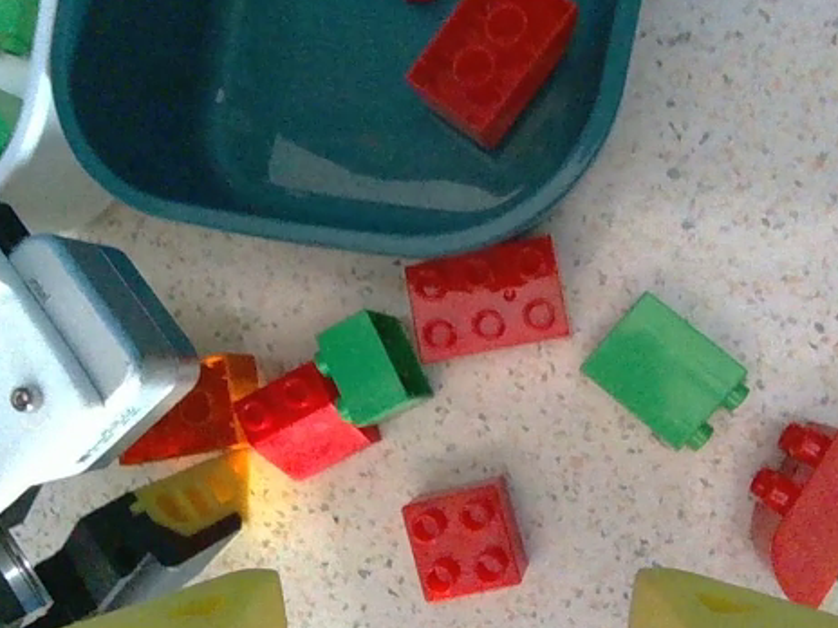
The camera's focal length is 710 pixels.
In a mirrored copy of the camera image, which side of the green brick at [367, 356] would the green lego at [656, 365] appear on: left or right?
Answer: left
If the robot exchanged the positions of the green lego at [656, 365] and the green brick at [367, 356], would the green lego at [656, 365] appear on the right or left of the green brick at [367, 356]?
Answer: left
